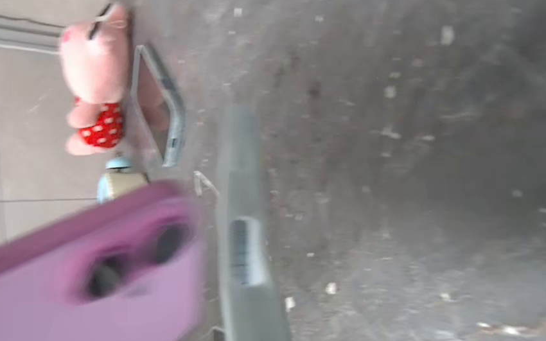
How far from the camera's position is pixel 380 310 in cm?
22.1

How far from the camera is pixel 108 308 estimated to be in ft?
0.371

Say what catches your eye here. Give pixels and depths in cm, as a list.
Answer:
- phone (4, 337): 9.9 cm

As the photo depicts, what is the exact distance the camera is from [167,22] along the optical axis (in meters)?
0.513

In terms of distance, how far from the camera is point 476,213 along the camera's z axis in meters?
0.176

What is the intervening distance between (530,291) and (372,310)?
0.090 m

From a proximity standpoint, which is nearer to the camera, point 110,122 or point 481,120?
point 481,120

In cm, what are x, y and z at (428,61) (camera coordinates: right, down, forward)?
(7.0, -4.5, 20.0)

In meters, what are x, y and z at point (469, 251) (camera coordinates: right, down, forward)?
(0.084, 0.033, 0.177)

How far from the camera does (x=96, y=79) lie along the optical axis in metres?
0.614

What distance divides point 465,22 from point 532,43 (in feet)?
0.104

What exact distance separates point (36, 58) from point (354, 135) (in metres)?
0.791

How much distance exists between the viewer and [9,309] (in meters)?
0.098

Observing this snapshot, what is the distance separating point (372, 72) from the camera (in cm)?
23.2

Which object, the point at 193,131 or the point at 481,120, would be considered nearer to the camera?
the point at 481,120

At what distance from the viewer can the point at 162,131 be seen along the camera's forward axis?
50.4cm

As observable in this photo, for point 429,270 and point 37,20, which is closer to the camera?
point 429,270

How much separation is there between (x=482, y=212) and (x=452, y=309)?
44 mm
